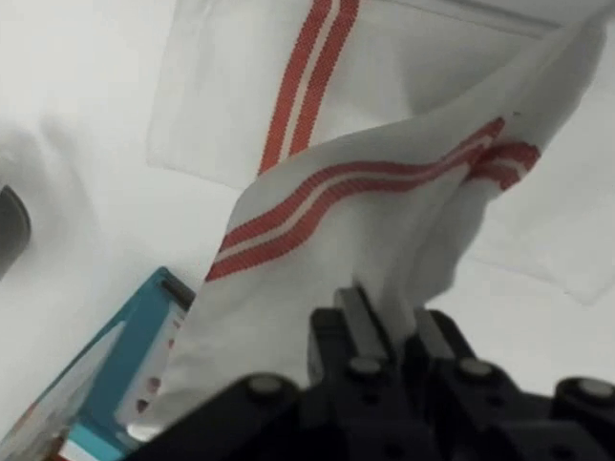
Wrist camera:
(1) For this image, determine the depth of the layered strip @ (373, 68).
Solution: 0.386 m.
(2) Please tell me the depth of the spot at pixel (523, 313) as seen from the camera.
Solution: 0.449 m.
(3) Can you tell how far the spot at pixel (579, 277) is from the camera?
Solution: 0.431 m.
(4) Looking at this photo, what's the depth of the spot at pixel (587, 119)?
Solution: 0.383 m.
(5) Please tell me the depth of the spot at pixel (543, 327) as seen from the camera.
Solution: 0.452 m.
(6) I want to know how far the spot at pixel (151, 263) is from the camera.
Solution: 0.472 m.
